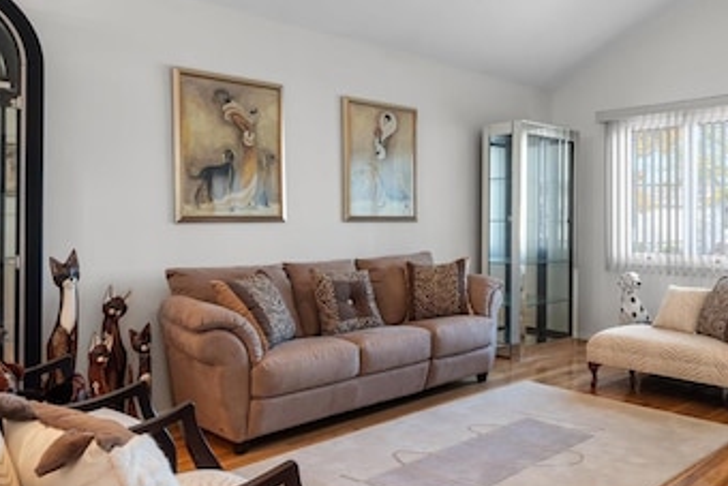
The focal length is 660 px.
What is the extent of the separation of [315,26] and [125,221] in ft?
6.17

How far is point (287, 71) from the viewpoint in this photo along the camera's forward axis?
15.6ft

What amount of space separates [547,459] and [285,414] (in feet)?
4.64

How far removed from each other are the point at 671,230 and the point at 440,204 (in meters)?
2.07

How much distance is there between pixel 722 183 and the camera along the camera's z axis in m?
5.07

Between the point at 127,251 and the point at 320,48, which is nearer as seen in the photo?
the point at 127,251

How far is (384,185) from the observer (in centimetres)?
530

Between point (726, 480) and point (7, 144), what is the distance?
147 inches

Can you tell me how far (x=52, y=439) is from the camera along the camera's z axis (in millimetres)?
1544

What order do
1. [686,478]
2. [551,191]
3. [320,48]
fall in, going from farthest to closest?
1. [551,191]
2. [320,48]
3. [686,478]

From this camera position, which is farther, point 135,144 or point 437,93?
point 437,93

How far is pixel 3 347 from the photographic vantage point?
3501 millimetres

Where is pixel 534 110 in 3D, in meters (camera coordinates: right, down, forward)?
(1.72, -1.34, 6.41)

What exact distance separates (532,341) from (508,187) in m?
1.45

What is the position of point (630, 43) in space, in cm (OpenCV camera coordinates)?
(244, -183, 566)

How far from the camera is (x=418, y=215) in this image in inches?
219

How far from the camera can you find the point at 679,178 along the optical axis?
17.7 feet

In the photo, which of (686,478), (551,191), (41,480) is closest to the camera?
(41,480)

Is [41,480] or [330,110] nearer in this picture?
[41,480]

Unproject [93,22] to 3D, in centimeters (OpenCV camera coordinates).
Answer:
(-146, -123, 396)

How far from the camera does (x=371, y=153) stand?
17.0ft

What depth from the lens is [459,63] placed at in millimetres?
5693

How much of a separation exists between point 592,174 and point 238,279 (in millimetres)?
3638
